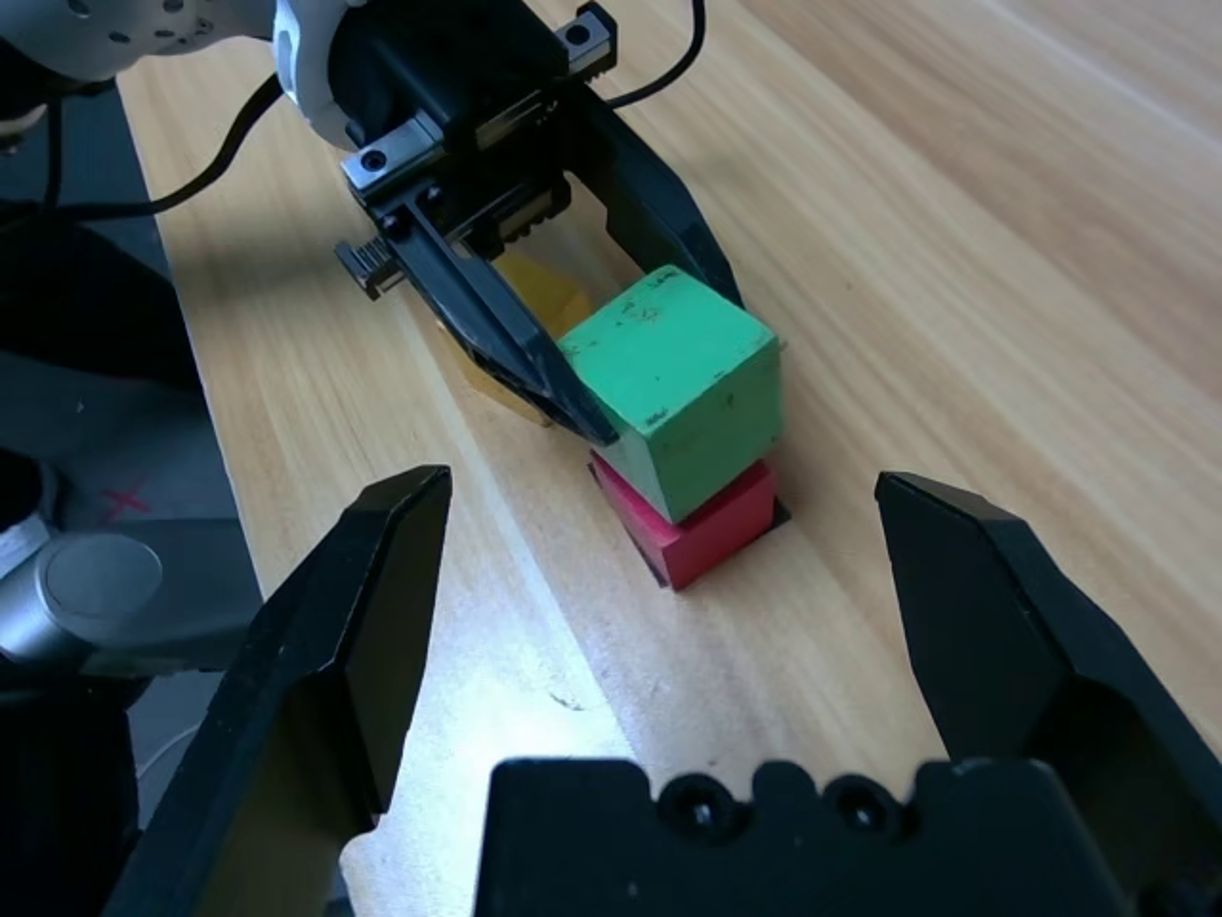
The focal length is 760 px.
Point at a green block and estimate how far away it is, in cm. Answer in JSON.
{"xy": [680, 367], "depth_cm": 17.9}
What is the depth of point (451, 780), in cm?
22.6
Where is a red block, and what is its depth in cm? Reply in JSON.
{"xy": [684, 549], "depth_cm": 22.1}
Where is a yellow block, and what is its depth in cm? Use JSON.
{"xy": [548, 295], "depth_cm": 25.4}
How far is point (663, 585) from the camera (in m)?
0.244
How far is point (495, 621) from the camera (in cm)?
24.9
